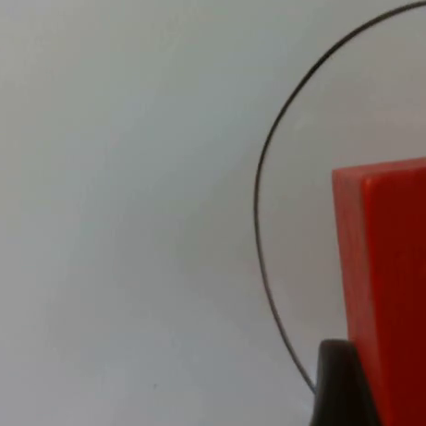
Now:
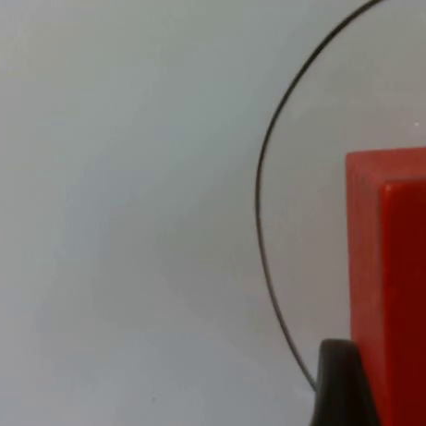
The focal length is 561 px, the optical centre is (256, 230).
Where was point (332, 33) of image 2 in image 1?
[329, 51]
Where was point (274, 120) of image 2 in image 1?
[274, 129]
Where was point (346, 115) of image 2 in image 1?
[340, 126]
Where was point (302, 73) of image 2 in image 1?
[301, 86]
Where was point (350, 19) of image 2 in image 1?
[347, 39]
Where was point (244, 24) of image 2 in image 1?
[248, 40]
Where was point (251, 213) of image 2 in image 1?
[250, 215]
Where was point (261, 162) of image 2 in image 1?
[261, 167]
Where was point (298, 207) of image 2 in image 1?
[293, 211]
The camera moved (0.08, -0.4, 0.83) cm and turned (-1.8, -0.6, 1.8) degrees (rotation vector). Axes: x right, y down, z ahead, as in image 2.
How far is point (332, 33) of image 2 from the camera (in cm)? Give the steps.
In image 1: (329, 51)
Lens distortion: small
With the camera's turn undone = (329, 51) rotated by (1.8, 0.6, -1.8) degrees = (330, 29)
Disparity in y = 29 - 33 = -4 px, too small to triangulate
Depth by eye ~ 11.9 cm
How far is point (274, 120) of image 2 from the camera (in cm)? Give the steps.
In image 1: (274, 129)
Lens distortion: small
With the camera's turn undone = (274, 129) rotated by (1.8, 0.6, -1.8) degrees = (277, 110)
Disparity in y = 110 - 120 = -10 px
Pixels from centre = 110 - 230 = -120 px
Depth = (focal length * move down - pixels from centre * move ahead) / disparity = (561 * (-0.4) - (-120) * 0.83) / (-10) = (-224.4 - (-99.6)) / (-10) = -124.8 / (-10) = 12.5 cm
